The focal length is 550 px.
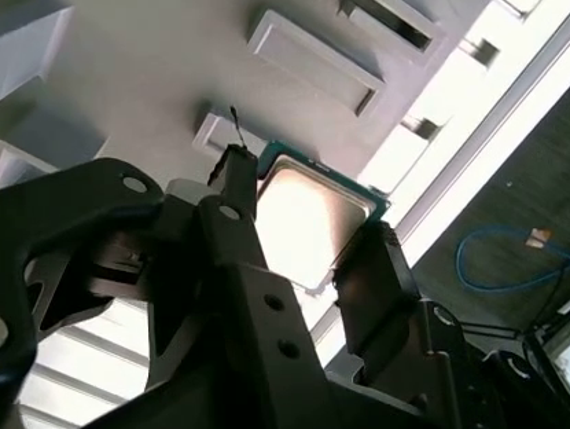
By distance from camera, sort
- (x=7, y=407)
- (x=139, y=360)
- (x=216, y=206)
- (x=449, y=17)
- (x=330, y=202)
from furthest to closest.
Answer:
(x=139, y=360) → (x=449, y=17) → (x=330, y=202) → (x=216, y=206) → (x=7, y=407)

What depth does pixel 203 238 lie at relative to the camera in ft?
0.335

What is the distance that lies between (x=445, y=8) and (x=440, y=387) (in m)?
0.175

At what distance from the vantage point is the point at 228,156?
0.143m

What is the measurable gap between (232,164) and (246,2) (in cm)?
10.9

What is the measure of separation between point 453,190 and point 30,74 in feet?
0.643

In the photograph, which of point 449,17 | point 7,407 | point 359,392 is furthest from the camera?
point 449,17

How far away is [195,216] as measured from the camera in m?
0.111

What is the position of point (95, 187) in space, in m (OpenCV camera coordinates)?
(-0.035, -0.005, 0.101)

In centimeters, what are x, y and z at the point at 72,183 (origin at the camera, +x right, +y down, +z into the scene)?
(-3.9, -0.6, 9.9)

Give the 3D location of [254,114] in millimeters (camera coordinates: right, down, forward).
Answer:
(-13, -43, 241)

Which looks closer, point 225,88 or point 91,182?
point 91,182

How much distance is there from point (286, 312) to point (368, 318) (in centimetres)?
5.2

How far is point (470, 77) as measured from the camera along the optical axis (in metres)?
0.242

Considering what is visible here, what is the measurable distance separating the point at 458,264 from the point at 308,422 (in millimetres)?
1294

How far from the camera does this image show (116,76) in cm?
23.3

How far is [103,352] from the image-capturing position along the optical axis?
12.39 inches

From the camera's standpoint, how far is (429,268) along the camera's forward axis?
1299 millimetres

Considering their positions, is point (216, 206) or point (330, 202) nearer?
point (216, 206)

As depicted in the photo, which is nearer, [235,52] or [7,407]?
[7,407]

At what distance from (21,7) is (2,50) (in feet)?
0.111

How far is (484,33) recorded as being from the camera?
234mm

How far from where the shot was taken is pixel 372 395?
0.291ft
